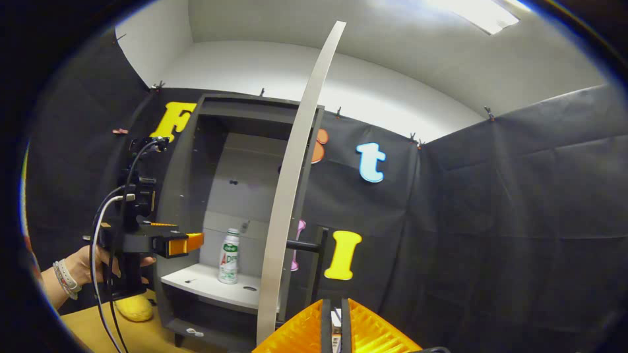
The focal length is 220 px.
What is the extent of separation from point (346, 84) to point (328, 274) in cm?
160.8

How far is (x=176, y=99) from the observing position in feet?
3.77

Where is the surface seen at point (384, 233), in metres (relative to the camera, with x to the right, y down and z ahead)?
(0.404, 0.367, 1.124)

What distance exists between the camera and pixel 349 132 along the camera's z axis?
134.2 centimetres

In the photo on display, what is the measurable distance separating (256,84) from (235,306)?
156.0cm

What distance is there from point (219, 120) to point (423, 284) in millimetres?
1326

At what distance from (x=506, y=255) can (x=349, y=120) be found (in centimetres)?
126.9

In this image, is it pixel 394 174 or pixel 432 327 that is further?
pixel 394 174

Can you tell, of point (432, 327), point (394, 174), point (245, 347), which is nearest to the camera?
point (245, 347)

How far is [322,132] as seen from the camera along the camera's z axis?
130.1 cm

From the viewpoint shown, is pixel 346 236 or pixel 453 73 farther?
pixel 453 73

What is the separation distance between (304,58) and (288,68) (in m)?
0.23

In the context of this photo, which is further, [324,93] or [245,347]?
[324,93]

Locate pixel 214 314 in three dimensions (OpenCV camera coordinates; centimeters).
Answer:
(-37.1, 52.2, 52.7)

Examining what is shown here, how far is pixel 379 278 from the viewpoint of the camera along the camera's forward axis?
1.02 m

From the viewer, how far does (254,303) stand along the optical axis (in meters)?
0.38

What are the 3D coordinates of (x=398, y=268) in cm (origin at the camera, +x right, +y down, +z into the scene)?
(49.2, 60.5, 105.8)

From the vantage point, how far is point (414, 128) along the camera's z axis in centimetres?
156.2

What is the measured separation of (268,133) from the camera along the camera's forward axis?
0.82 meters

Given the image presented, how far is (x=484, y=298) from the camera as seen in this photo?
0.53m

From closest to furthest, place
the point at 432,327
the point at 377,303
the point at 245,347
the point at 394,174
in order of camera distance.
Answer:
the point at 245,347
the point at 432,327
the point at 377,303
the point at 394,174

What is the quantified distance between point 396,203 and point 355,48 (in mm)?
1673

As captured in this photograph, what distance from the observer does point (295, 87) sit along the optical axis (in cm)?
146.9
